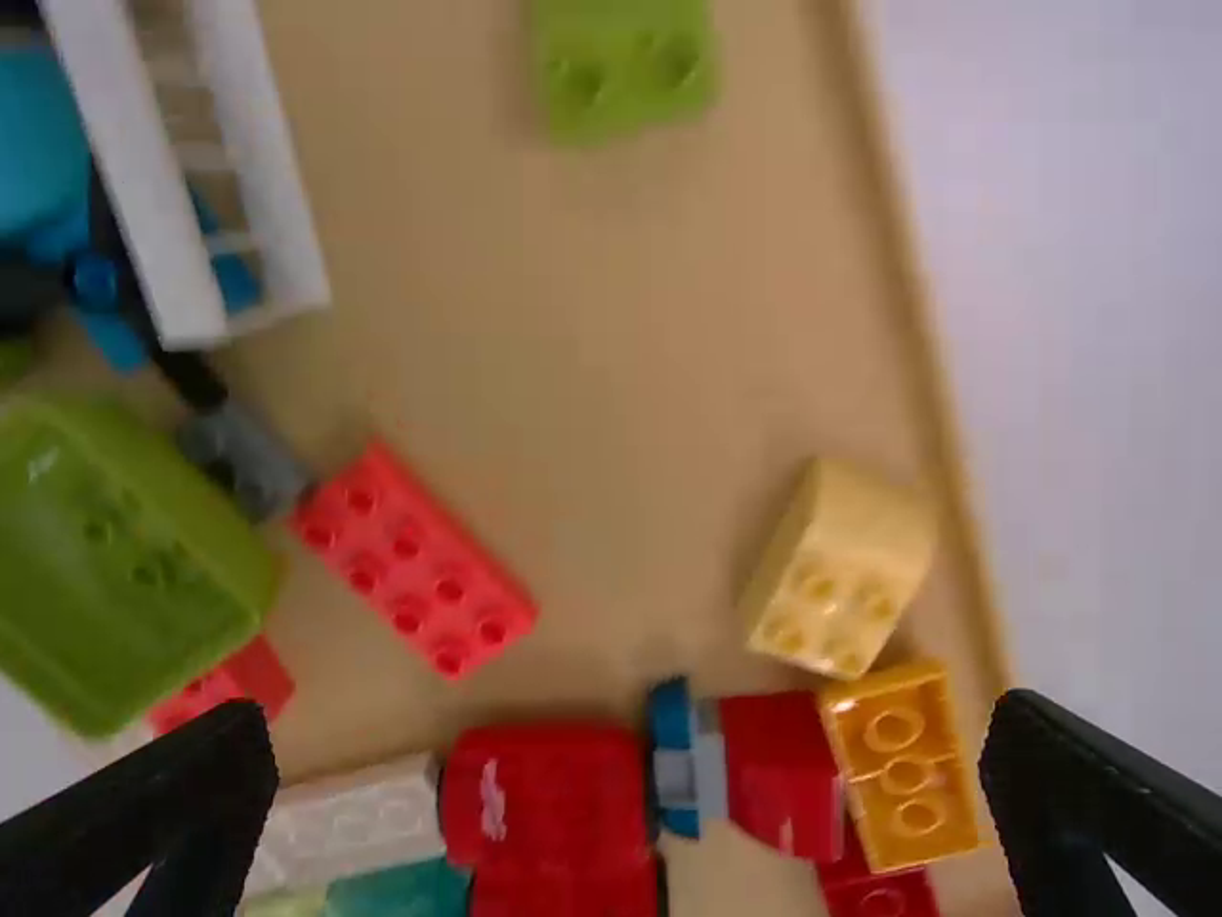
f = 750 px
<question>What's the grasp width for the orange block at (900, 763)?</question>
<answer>Best guess: 3 centimetres.</answer>
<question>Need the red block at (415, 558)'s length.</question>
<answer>Maybe 6 centimetres.</answer>
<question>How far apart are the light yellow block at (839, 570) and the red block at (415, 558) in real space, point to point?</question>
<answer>My estimate is 11 centimetres.</answer>
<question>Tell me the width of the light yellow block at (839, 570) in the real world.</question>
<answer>roughly 4 centimetres</answer>
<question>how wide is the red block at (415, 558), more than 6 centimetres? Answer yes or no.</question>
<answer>no</answer>
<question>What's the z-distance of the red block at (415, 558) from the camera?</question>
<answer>The depth is 19 centimetres.</answer>
